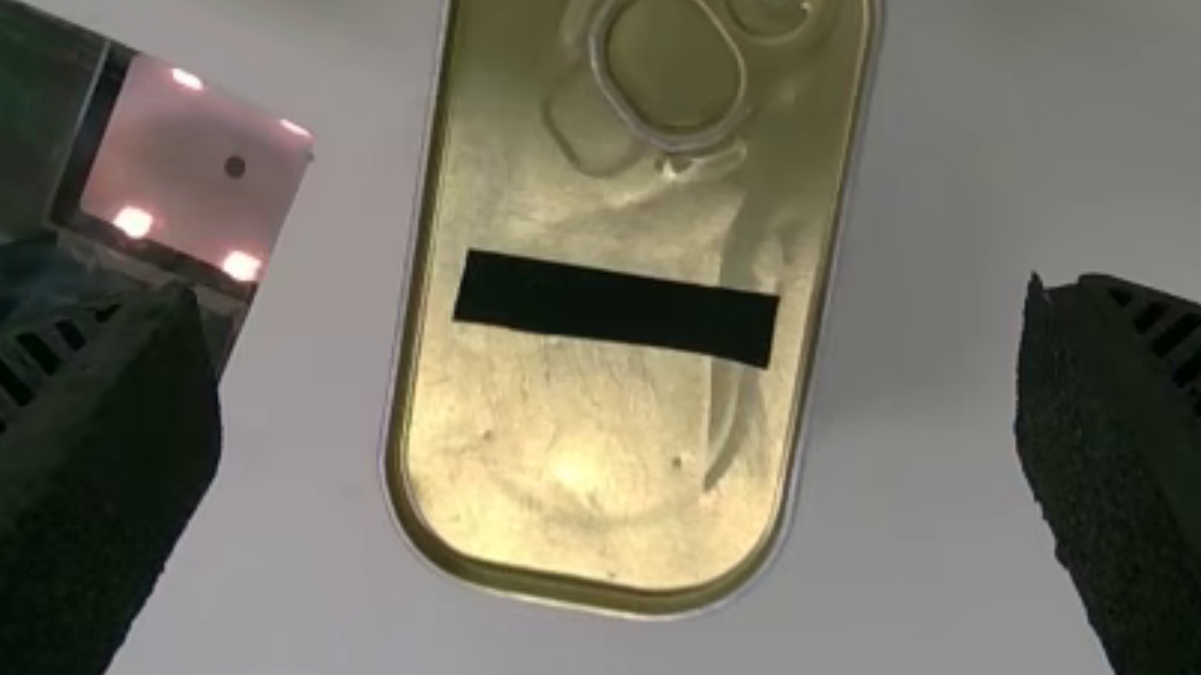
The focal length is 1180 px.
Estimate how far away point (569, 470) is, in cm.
20.5
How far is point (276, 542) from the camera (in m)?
0.214
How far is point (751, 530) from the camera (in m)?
0.207
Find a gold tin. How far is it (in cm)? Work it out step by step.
Pixel: (661, 22)
Endpoints: (422, 196), (828, 268)
Size in the image = sqrt((828 - 422)**2 + (268 - 196)**2) = 412 px
True size ~ 7.1 cm
Distance = focal length * true size / size in the image = 1180 * 7.1 / 412 = 20.3 cm
